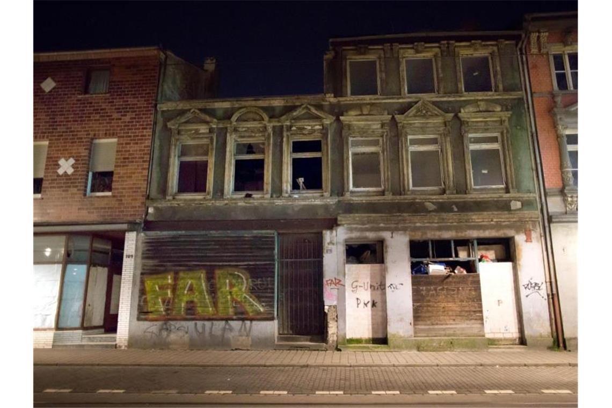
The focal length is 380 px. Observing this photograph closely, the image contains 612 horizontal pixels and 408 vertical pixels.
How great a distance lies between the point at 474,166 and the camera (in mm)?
12320

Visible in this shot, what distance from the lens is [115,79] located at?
1341 cm

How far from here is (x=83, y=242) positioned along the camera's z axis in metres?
12.4

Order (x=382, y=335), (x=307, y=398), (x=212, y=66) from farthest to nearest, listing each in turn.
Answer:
(x=212, y=66)
(x=382, y=335)
(x=307, y=398)

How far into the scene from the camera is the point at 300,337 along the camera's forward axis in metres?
11.3

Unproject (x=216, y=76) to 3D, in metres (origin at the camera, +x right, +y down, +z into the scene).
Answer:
(-3.73, -5.28, 15.82)

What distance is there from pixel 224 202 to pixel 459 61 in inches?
363

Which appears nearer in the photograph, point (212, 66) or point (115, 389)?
point (115, 389)

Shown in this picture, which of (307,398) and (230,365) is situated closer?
(307,398)

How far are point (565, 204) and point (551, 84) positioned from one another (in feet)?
13.1

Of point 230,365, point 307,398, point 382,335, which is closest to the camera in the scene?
point 307,398

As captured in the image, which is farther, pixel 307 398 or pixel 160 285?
pixel 160 285

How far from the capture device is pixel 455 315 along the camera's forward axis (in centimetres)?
1125

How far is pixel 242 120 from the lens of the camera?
12977mm

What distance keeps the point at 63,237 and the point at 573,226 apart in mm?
15772

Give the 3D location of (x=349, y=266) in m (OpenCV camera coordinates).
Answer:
(1.33, 1.93, 11.77)

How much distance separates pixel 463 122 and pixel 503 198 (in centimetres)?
276

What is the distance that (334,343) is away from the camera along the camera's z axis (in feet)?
35.9

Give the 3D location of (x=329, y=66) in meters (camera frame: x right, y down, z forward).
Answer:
(0.83, -4.76, 13.25)

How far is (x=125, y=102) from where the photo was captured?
43.4 feet

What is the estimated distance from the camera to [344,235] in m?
11.7

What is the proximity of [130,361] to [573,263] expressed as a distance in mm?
12495

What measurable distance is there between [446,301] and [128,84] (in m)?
12.7
